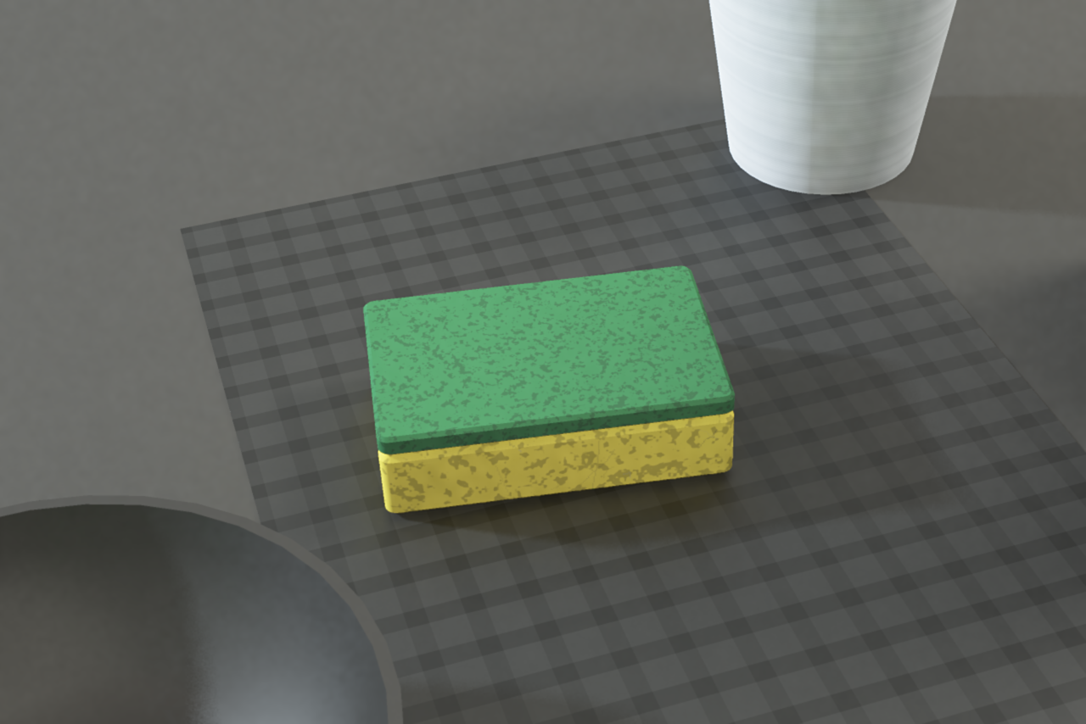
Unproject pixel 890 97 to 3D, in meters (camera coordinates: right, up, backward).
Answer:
(0.107, 0.082, -0.548)

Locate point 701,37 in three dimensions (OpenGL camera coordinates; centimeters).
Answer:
(5.9, 12.0, -65.7)

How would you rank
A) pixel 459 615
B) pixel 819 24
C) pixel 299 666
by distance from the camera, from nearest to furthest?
1. pixel 299 666
2. pixel 459 615
3. pixel 819 24

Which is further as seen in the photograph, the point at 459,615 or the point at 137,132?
the point at 137,132

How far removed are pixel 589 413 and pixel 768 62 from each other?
15.1cm

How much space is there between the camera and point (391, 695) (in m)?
0.361

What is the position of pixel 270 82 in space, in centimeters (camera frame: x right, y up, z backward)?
(-9.9, 10.1, -64.4)

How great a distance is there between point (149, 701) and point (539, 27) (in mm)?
342

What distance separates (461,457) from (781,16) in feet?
0.570

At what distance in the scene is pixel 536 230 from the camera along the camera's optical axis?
56.4 cm

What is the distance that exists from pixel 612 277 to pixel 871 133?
11.4cm

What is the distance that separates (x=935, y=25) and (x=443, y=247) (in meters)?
0.165

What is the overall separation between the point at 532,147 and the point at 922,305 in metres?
0.150

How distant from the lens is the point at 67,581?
414 millimetres

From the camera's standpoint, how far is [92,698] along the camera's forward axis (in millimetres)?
410

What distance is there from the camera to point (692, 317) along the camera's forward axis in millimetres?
480

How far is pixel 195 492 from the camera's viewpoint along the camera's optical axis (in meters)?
0.474

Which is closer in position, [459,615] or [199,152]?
[459,615]

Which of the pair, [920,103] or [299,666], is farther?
[920,103]

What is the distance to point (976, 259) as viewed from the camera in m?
0.542

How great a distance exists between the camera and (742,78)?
0.557m

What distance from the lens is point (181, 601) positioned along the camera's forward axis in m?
0.411

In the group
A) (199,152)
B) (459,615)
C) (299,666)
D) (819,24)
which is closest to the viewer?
(299,666)
